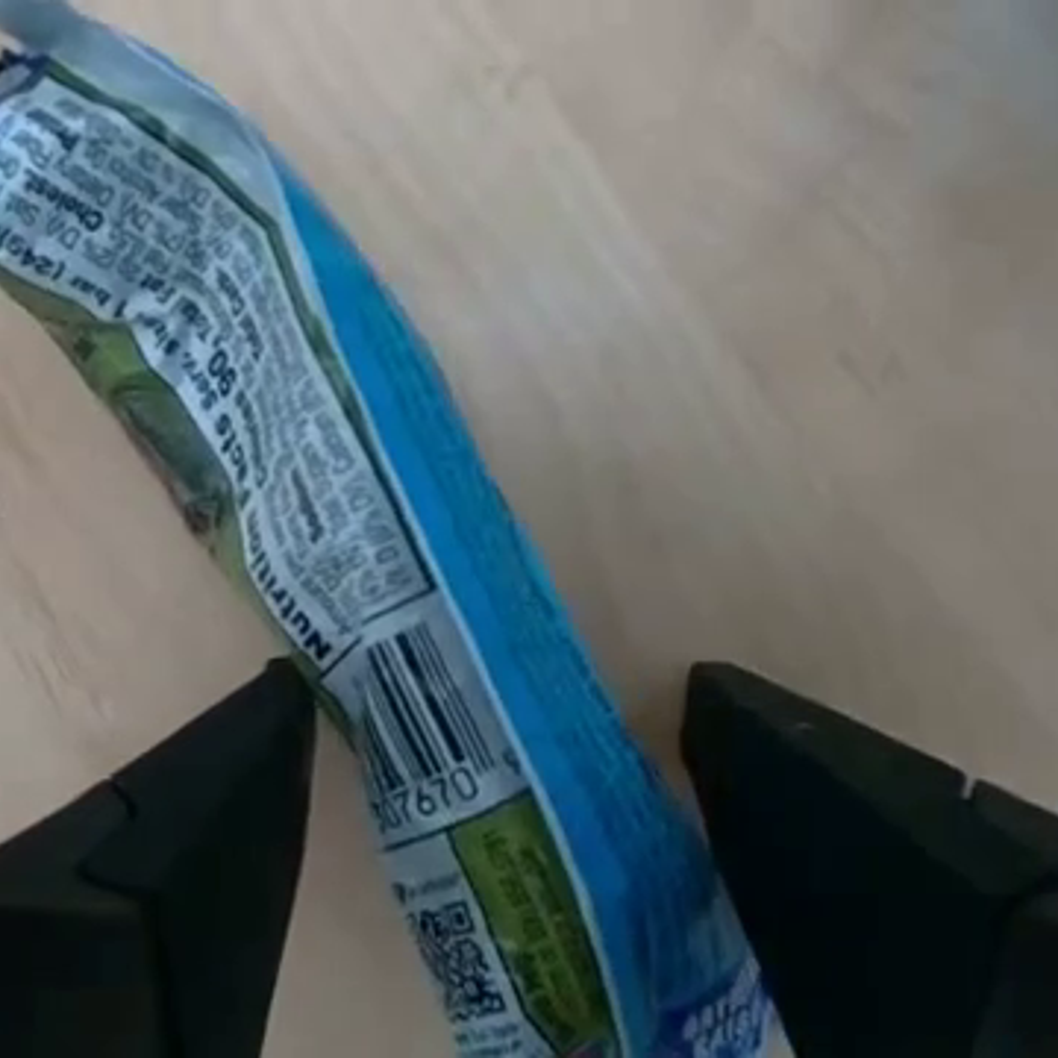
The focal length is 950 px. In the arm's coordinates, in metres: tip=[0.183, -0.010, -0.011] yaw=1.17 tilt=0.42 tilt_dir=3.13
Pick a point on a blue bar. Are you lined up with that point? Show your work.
Blue bar: pixel (321, 559)
Spot straight below the gripper: (507, 695)
Error right in the picture ≈ -0.015 m
Error up in the picture ≈ 0.015 m
Picture right, in the arm's axes = (cos(yaw), sin(yaw)) = (cos(1.17), sin(1.17)) = (0.390, 0.921)
Picture up, in the arm's axes = (-sin(yaw), cos(yaw)) = (-0.921, 0.390)
Move = error right × picture right + error up × picture up = -0.015 × (0.390, 0.921) + 0.015 × (-0.921, 0.390) = (-0.020, -0.008) m
Goal = tip + move = (0.183, -0.010) + (-0.020, -0.008) = (0.163, -0.018) m
Length of the move = √((-0.020)² + (-0.008)²) = 0.022 m
Lined up (within 0.02 m)? 0.022 ≥ 0.02, so no
